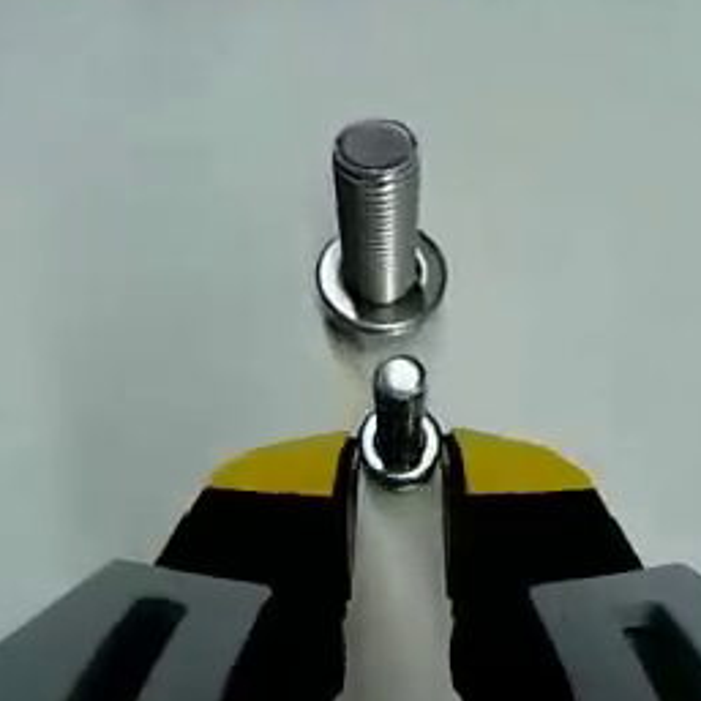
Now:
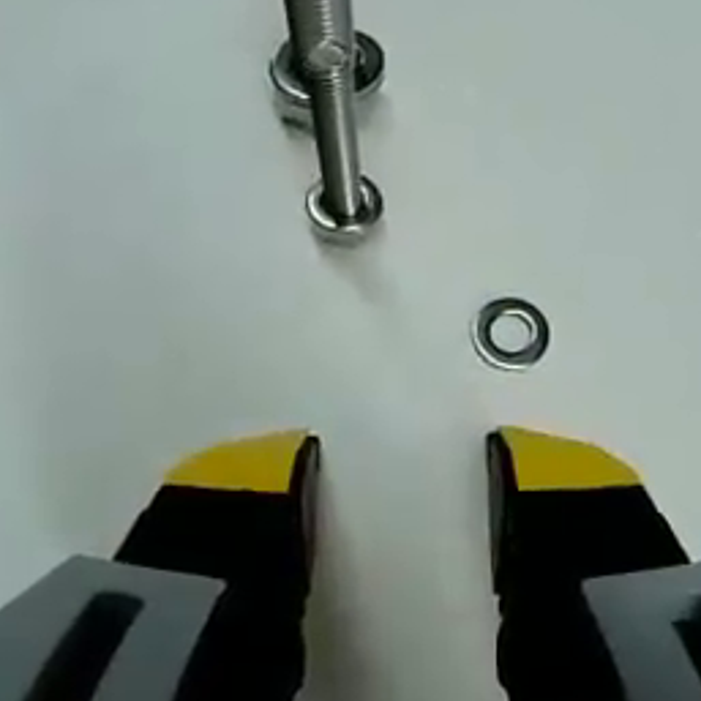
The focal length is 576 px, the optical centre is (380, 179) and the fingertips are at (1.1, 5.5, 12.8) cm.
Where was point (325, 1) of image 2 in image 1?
[389, 229]
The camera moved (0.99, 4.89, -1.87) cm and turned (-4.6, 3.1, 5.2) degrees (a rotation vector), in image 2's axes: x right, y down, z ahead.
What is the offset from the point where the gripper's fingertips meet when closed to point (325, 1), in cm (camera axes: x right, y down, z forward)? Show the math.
Match in image 1: (389, 229)
Lens distortion: small
Corrected for the turn = (389, 229) rotated by (4.6, -3.1, -5.2) degrees = (360, 183)
Parallax in y = 183 - 1 = 182 px
Pixels from centre = 183 - 179 = 4 px
Depth = (focal length * move down - pixels from centre * move ahead) / parallax = (576 * 4.89 - 4 * (-1.87)) / 182 = (2816.64 - (-7.48)) / 182 = 2824.12 / 182 = 15.5 cm
Right of the camera ~ -1.5 cm
Down from the camera ~ -5.0 cm
Offset = (right, down, depth) - fingertips = (-1.5, -5.0, 15.5) - (1.1, 5.5, 12.8) = (-2.6, -10.5, 2.7) cm
Between the fingers? no
